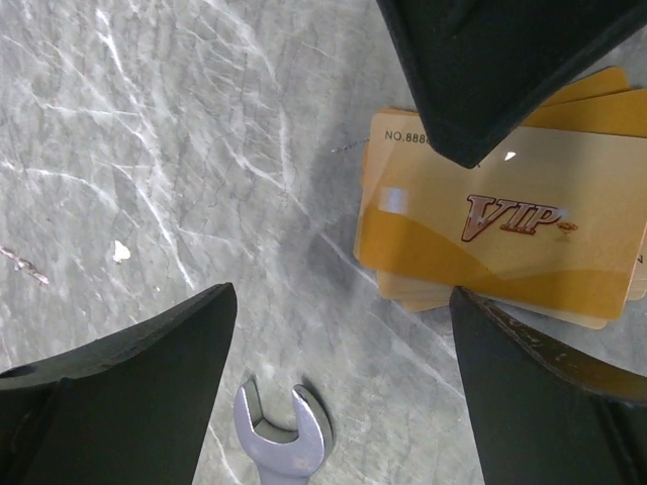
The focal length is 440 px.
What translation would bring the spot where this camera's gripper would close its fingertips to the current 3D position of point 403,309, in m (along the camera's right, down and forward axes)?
(0.024, 0.007, 0.012)

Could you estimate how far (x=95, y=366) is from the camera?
0.083 metres

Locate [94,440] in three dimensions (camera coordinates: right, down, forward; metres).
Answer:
(-0.038, 0.033, 0.075)

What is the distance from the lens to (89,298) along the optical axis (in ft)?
0.800

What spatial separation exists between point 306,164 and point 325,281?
0.046 meters

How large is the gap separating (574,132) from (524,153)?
1.5cm

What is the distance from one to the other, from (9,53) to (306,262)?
0.603 ft

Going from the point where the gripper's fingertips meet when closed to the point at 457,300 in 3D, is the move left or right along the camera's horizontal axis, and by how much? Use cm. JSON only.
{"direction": "right", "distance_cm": 3.8}

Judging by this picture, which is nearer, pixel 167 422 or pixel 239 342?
pixel 167 422

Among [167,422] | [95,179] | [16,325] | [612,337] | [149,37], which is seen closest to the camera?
[167,422]

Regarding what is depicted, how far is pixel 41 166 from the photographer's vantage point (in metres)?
0.235

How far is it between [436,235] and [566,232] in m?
0.040

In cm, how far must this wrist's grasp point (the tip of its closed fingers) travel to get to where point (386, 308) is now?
2.4

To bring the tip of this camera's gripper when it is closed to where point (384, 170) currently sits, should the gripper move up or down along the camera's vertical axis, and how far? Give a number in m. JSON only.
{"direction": "up", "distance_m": 0.043}

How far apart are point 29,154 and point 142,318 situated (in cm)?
10.4

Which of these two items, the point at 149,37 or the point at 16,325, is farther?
the point at 16,325

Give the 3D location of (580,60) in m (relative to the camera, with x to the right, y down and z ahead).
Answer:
(0.044, -0.031, 0.071)

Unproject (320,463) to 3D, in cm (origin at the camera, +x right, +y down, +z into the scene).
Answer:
(-0.1, 9.5, 18.7)

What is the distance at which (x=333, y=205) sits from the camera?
0.165 metres

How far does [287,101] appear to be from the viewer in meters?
0.163

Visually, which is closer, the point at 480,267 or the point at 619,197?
the point at 619,197

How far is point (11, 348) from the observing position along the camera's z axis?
292mm

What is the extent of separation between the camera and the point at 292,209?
173mm

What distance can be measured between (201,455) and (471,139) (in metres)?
0.217

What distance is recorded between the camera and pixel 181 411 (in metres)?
0.110

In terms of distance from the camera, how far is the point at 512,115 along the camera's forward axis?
86mm

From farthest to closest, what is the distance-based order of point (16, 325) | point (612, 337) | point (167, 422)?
point (16, 325), point (612, 337), point (167, 422)
